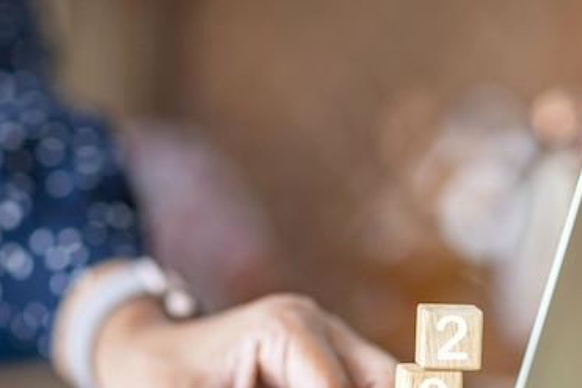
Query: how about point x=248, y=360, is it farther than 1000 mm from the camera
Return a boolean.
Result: False
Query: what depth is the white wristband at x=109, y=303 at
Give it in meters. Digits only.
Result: 0.860
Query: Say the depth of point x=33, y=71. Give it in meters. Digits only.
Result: 1.081
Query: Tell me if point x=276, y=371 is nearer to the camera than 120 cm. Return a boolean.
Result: True
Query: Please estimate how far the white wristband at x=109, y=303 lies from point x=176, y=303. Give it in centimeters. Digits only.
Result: 4.0
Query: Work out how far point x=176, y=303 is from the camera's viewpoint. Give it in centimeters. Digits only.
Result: 83.7
